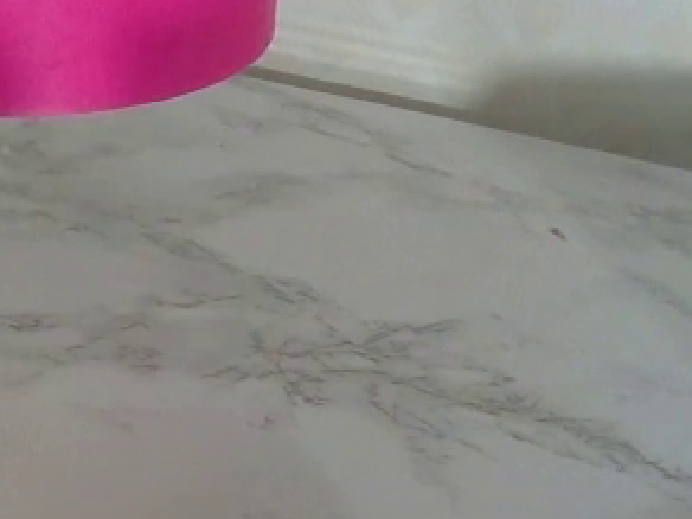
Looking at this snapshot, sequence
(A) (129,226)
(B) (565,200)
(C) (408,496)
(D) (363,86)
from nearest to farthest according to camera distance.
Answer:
(C) (408,496)
(A) (129,226)
(B) (565,200)
(D) (363,86)

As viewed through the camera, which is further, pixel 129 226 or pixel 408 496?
pixel 129 226

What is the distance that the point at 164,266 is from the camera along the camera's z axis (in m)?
0.324

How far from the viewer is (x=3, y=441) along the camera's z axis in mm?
243

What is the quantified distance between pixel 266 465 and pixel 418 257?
13.0cm

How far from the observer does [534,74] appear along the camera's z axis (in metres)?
0.481

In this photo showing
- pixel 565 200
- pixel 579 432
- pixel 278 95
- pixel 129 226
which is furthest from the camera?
pixel 278 95

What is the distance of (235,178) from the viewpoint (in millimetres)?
384

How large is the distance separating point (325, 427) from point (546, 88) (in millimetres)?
272

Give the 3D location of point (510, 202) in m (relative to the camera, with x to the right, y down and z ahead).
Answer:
(0.070, -0.024, 0.412)

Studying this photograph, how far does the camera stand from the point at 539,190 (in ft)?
1.404

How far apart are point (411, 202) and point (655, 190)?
0.425 ft

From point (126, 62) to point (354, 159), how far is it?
0.312 meters

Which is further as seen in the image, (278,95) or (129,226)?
(278,95)

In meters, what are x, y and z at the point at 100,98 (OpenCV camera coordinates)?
(-0.029, -0.019, 0.108)

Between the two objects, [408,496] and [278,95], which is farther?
[278,95]

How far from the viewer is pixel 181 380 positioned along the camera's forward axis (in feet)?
0.913

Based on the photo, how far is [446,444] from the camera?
27.8 centimetres

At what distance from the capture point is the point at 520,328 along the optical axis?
0.337m

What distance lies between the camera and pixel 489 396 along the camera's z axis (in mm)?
301

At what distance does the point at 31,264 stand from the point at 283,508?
0.425 ft

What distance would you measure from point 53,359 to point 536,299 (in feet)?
0.587

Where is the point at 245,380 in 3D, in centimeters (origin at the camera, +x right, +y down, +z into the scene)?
(-3.1, 3.7, 28.4)
